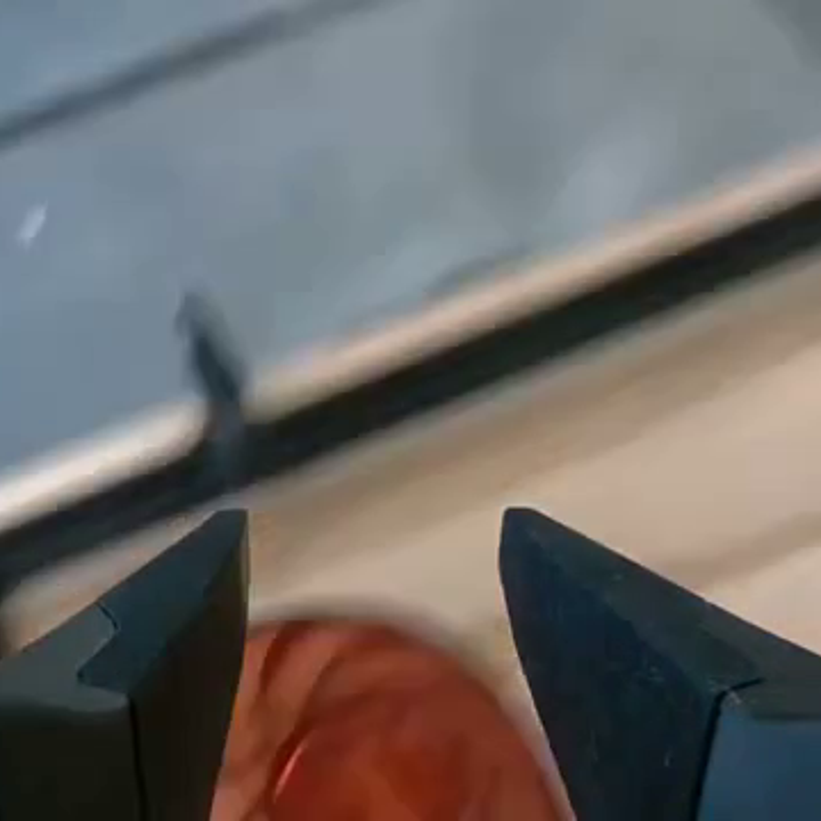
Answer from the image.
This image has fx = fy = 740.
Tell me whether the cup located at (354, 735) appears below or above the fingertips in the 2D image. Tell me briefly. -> In the 2D image, the cup located at (354, 735) is below the fingertips.
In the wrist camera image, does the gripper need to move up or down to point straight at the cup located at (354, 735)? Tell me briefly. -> In the picture, down.
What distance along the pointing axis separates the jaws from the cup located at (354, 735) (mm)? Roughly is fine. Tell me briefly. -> I'd say 91 millimetres.
